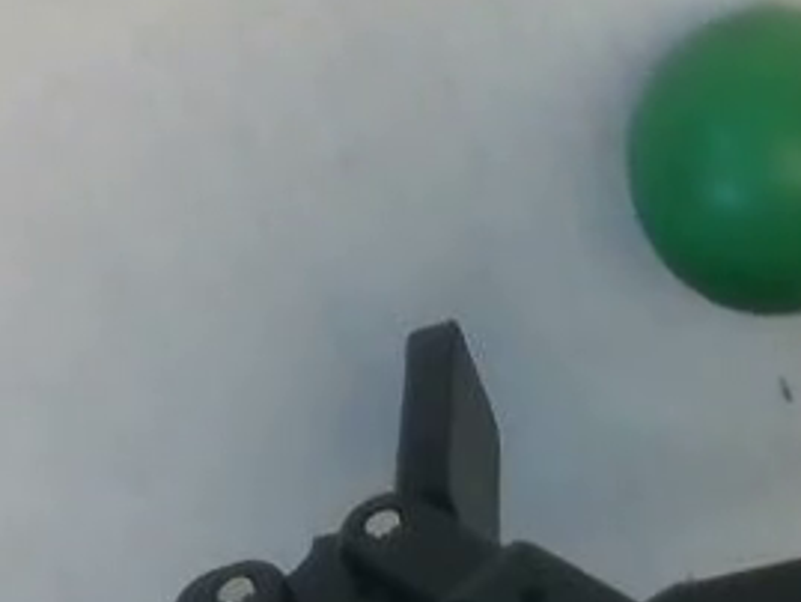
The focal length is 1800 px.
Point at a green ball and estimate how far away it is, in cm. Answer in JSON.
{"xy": [775, 135], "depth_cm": 24.9}
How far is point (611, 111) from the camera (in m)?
0.29
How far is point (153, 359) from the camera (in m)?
0.33
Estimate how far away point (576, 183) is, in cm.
29.8
